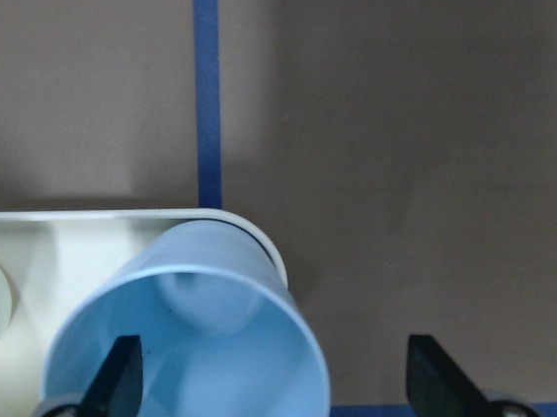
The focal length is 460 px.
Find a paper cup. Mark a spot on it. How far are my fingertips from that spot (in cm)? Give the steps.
Where the fingertips would meet: pixel (278, 346), depth ≈ 16.0 cm
Paper cup: pixel (231, 350), depth ≈ 19.4 cm
Forward = object depth − fingertip depth = 19.4 − 16.0 = 3.4 cm
Right of the fingertips ≈ -1.7 cm
Down from the fingertips ≈ 1.4 cm
Total distance = √(forward² + right² + down²) = √(3.4² + (-1.7)² + 1.4²) = 4.1 cm
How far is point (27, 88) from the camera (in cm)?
18.9
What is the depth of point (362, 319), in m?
0.21
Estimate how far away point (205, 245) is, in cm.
14.5
